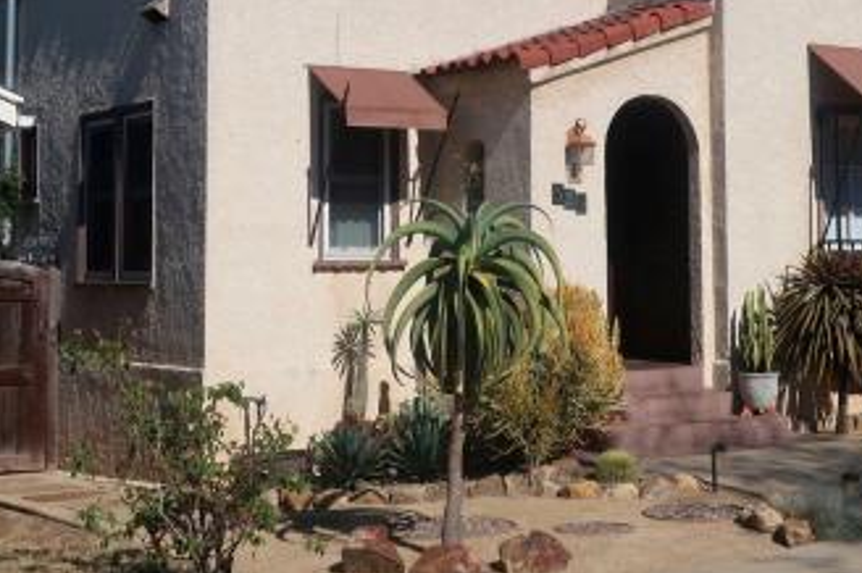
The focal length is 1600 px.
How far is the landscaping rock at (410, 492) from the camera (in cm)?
1109.4
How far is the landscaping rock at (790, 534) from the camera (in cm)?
977.3
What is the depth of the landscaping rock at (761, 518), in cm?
1010.9
